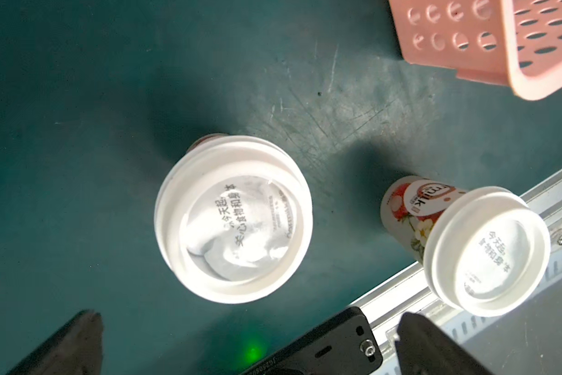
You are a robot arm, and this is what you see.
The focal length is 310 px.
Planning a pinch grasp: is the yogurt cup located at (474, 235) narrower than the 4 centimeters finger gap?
nope

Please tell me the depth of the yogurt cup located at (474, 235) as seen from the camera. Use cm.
16.1

